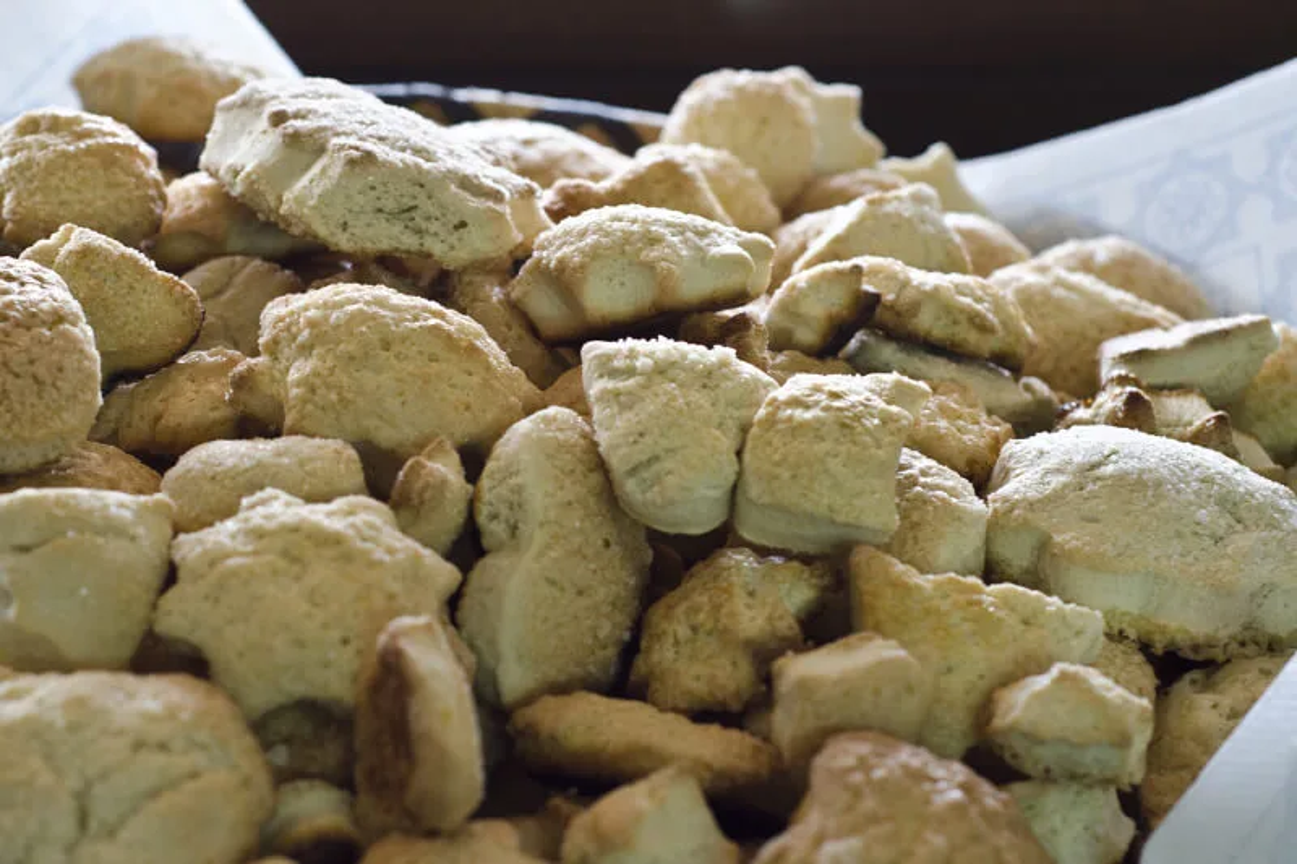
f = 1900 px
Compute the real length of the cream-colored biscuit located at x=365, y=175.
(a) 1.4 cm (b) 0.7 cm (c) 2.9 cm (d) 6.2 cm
d
